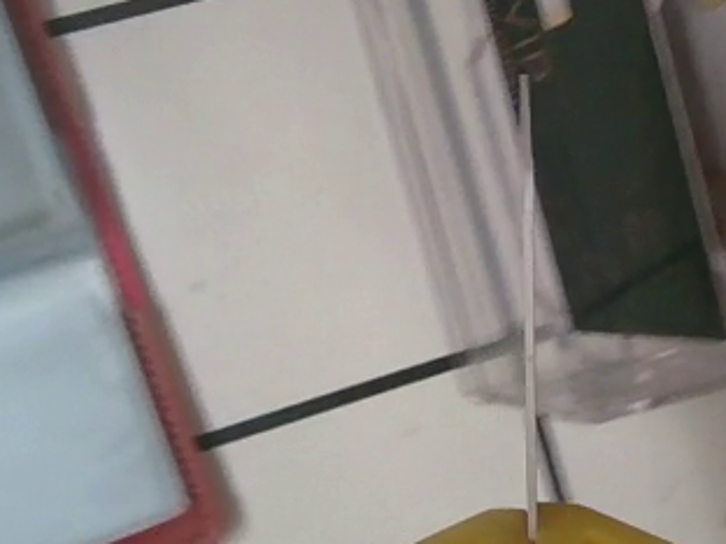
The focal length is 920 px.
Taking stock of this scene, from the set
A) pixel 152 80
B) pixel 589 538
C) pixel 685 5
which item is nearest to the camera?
pixel 589 538

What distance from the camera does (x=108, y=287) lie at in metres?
0.22

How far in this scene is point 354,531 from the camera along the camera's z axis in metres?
0.23

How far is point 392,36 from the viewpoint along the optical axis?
0.706 ft

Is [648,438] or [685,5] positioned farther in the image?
[648,438]

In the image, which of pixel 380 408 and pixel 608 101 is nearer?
pixel 608 101

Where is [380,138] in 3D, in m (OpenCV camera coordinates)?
(0.004, -0.032, 0.218)

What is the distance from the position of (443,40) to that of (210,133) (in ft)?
0.19

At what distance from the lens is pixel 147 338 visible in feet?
0.72

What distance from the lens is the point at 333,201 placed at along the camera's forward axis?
219 millimetres

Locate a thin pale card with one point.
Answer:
(529,454)

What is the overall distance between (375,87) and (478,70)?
2.5 centimetres

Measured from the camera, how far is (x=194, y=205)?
0.22 metres

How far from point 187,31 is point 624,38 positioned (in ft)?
0.33

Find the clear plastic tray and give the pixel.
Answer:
(420,117)

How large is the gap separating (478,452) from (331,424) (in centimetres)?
3.6

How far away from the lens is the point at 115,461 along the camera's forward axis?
219mm

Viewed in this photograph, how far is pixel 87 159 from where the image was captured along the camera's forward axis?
21.6 centimetres

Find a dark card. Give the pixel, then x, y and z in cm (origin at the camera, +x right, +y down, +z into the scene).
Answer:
(617, 140), at (5.2, -2.7, 18.2)

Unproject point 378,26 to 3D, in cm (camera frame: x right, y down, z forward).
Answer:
(0.4, -5.8, 21.5)
